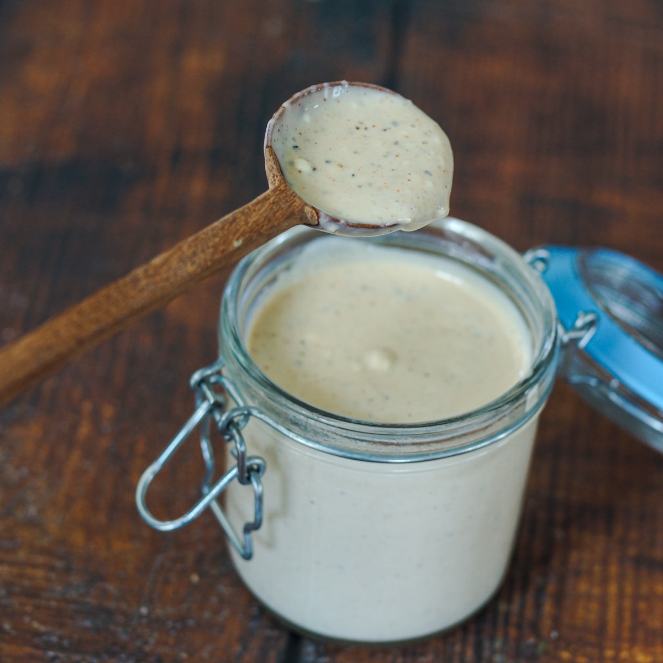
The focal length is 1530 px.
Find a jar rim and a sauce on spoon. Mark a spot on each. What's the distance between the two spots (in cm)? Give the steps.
Jar rim: at (399, 431), depth ≈ 37.4 cm
Sauce on spoon: at (363, 157), depth ≈ 39.0 cm
Difference in the image plane ≈ 6.9 cm
Depth difference = 39.0 − 37.4 = 1.6 cm
Distance = √(difference in the image plane² + depth difference²) = √(6.9² + 1.6²) = 7.1 cm
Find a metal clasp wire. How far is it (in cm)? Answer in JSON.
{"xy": [239, 471], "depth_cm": 38.7}
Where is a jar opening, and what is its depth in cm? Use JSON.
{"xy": [399, 433], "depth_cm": 37.4}
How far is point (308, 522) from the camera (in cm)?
40.3
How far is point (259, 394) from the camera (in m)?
0.388
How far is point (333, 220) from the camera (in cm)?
37.1
